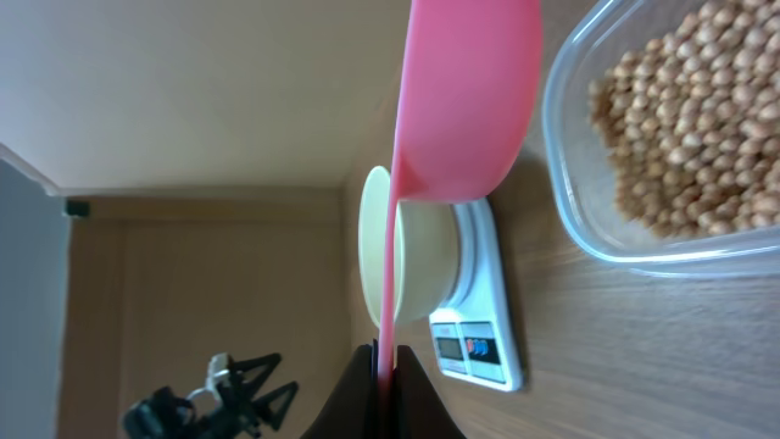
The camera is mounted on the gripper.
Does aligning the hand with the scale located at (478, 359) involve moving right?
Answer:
yes
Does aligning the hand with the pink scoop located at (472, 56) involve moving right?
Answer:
yes
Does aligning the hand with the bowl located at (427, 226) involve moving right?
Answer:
yes
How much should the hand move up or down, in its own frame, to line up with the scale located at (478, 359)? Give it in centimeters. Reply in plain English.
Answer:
The TCP, moving up or down in the end effector's frame to center on the scale located at (478, 359), needs to go 21.4 cm down.
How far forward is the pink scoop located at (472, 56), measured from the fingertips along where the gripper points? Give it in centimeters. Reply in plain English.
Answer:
For the fingertips to be even with the pink scoop located at (472, 56), the arm must advance 4.1 cm.
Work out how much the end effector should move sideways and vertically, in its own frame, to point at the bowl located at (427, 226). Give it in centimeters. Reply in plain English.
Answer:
In the tool frame, pointing the fingers straight at the bowl located at (427, 226) calls for a shift of 3.5 cm right and 8.0 cm down.
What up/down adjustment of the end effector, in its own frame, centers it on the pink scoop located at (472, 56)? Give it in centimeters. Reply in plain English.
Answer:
The TCP, moving up or down in the gripper's frame to center on the pink scoop located at (472, 56), needs to go 6.7 cm up.
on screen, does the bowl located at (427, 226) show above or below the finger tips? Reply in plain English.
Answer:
The bowl located at (427, 226) appears above the finger tips in the shot.
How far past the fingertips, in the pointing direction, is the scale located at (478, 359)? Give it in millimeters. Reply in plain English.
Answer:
The gripper's remaining advance to be level with the scale located at (478, 359) is 224 mm.
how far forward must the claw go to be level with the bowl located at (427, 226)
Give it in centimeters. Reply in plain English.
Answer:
The approach depth from the fingertips to the bowl located at (427, 226) is about 24.4 cm.
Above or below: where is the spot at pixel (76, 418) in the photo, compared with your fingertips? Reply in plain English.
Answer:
The spot at pixel (76, 418) appears below the fingertips in the photo.
